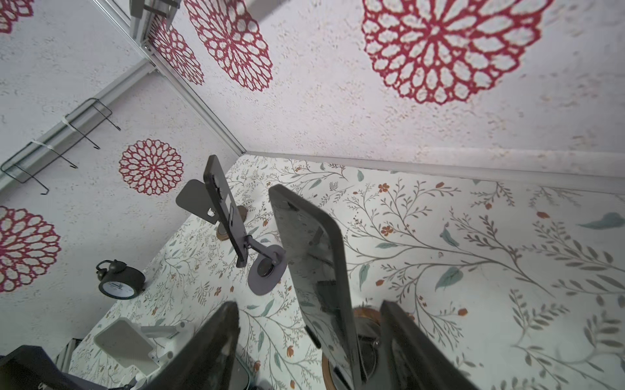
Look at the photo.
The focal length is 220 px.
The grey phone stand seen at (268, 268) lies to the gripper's left.
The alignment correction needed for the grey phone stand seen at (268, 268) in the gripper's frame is 6.9cm left and 19.3cm down.
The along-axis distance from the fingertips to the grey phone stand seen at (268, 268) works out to 21.4cm.
